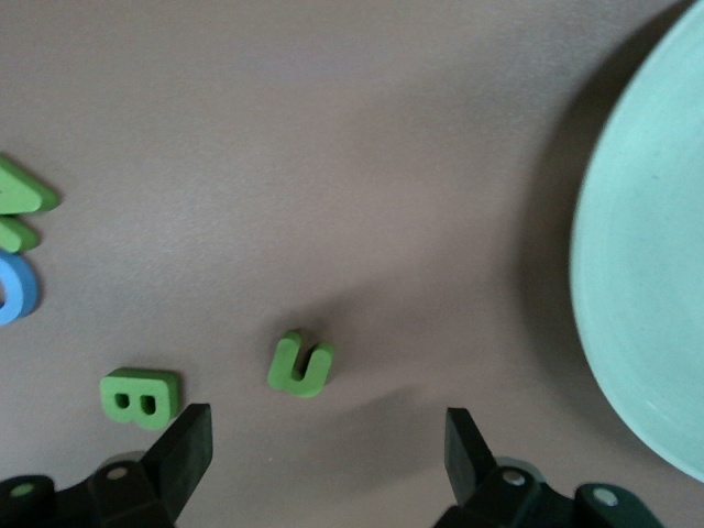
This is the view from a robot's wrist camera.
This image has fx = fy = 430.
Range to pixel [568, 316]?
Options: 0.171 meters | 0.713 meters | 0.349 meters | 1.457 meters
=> 0.171 meters
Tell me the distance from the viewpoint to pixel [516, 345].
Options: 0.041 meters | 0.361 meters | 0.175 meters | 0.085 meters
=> 0.175 meters
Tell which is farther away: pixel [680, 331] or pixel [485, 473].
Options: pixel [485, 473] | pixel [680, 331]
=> pixel [680, 331]
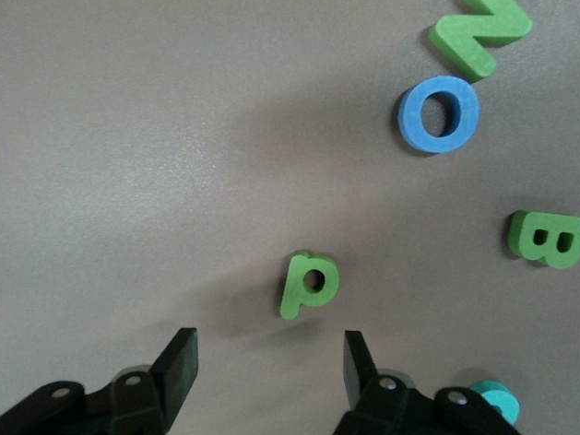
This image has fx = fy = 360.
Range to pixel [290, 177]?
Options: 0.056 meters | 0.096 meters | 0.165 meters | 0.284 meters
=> 0.165 meters
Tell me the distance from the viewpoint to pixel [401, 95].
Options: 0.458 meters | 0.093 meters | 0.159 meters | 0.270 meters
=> 0.159 meters
